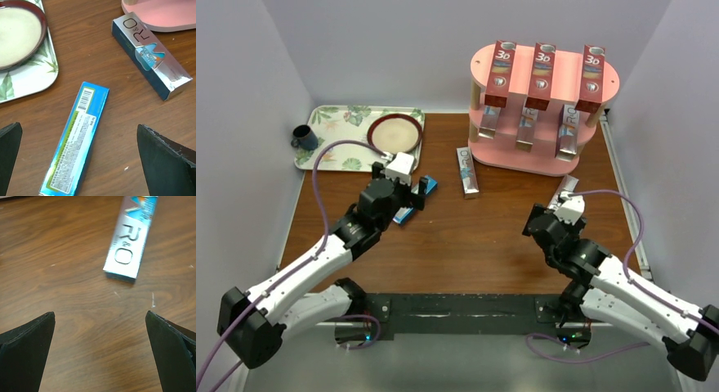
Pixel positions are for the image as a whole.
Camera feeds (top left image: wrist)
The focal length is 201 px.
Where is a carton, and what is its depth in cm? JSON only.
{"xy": [76, 142], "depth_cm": 30.4}
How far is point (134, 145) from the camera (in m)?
0.335
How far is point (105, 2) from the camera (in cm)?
48.0
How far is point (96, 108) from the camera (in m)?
0.326
